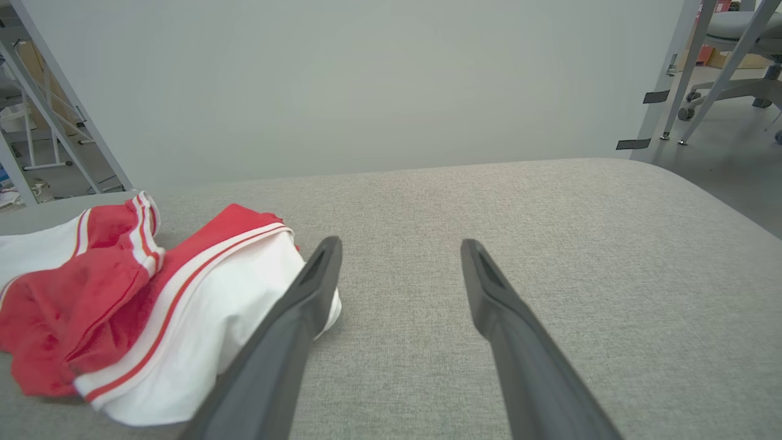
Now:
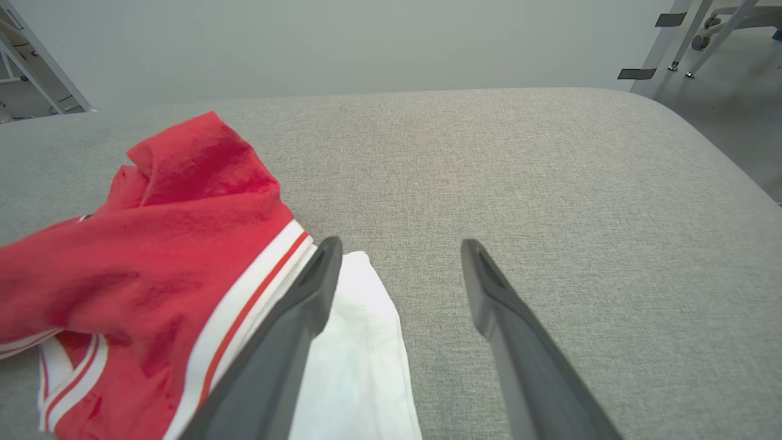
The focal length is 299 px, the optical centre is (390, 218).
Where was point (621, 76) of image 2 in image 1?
[618, 146]
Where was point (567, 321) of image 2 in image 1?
[618, 374]
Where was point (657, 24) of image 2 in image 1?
[645, 101]
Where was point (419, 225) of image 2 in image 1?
[456, 283]
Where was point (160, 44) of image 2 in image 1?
[205, 134]
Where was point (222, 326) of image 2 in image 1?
hidden
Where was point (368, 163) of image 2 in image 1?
[400, 229]
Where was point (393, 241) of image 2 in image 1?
[433, 300]
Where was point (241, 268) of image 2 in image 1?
hidden
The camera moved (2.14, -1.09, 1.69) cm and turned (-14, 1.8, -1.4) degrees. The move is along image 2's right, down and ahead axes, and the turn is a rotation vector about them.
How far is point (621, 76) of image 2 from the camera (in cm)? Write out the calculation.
Same point in image 1: (618, 146)
Lens distortion: small
Without the rotation = (618, 146) rotated by (14, -1.8, 1.4) degrees = (626, 71)
Disparity in x = 626 − 621 = 5 px, too small to triangulate
Depth ≈ 54.7 cm
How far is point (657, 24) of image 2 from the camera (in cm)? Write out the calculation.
Same point in image 1: (645, 101)
Lens distortion: too large to triangulate
Depth ≈ 47.5 cm
